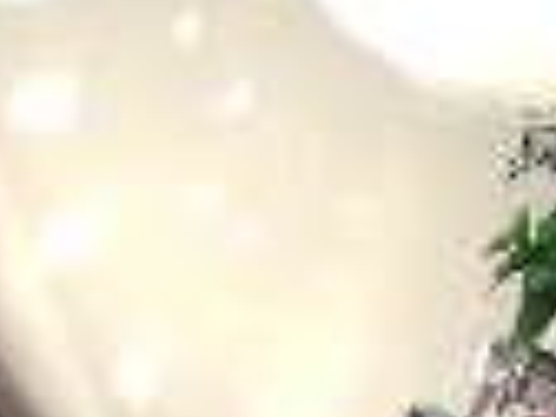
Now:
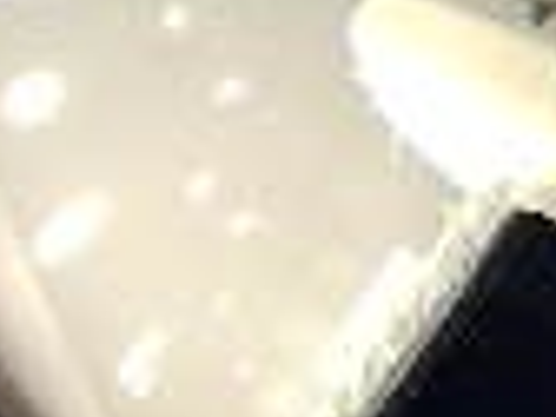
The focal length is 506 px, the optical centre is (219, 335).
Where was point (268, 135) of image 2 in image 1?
[274, 147]
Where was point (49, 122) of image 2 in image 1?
[61, 126]
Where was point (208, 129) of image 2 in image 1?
[217, 139]
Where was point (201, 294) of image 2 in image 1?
[204, 299]
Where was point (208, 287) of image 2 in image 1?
[211, 293]
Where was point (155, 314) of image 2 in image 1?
[158, 317]
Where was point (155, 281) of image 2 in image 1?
[159, 285]
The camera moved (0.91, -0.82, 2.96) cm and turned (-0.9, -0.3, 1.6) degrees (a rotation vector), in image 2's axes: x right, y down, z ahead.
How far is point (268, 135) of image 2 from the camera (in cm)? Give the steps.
In image 1: (274, 147)
Lens distortion: too large to triangulate
Depth by eye: about 73.8 cm
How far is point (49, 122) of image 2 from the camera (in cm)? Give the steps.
In image 1: (61, 126)
Lens distortion: too large to triangulate
Depth by eye: about 96.5 cm
